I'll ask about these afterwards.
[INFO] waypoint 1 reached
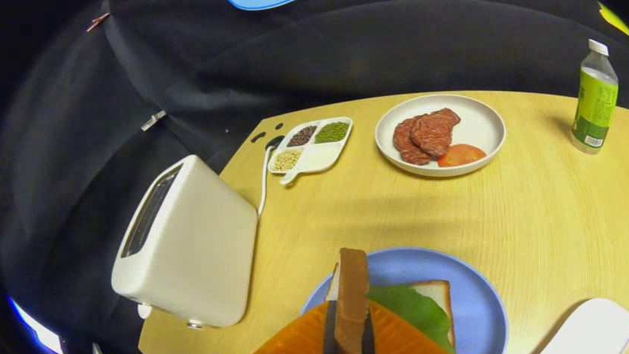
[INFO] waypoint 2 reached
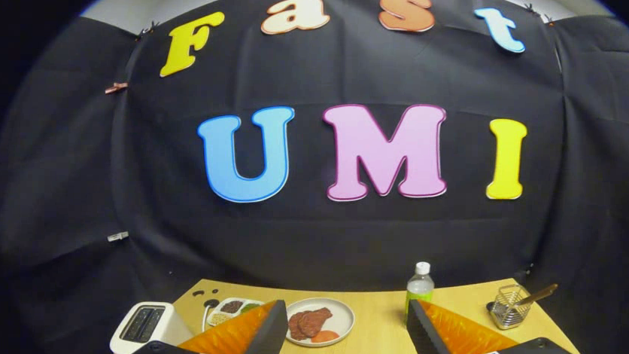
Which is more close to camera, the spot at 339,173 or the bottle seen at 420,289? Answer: the bottle seen at 420,289
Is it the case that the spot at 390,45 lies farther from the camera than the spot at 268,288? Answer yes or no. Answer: no
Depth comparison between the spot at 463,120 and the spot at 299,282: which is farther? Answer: the spot at 299,282
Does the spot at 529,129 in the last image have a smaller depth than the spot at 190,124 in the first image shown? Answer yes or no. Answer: yes
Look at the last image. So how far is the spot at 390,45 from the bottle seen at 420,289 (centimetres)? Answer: 74.9 cm
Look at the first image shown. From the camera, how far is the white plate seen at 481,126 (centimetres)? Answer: 32.2 cm
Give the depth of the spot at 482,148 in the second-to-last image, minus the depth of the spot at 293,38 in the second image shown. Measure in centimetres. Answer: -37.2 cm
